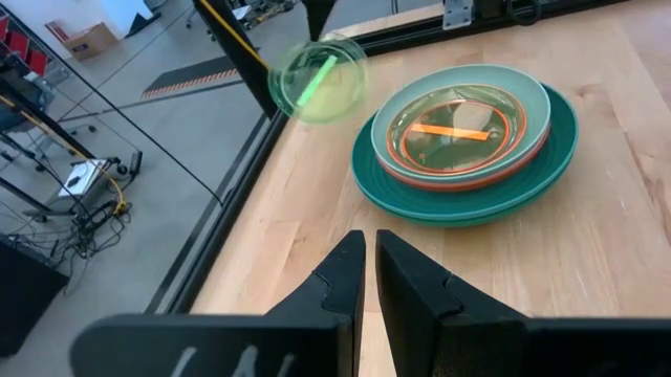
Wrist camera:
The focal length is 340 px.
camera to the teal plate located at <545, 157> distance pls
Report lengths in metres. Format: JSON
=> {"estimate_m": 0.34}
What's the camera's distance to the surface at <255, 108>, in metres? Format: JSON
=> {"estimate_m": 2.87}
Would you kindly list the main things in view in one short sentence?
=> There is a stack of round dishes on a wooden tabletop, a clear green disc with a green strip, black gripper jaws, and a cardboard box and cables on the floor.
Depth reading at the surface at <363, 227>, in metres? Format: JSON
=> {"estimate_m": 0.42}
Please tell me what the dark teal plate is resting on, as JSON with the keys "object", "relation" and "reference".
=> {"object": "dark teal plate", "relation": "on", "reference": "wooden table"}
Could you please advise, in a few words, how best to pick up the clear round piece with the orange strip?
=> Grip it gently by the rim.
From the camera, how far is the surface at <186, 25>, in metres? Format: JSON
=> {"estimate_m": 5.28}
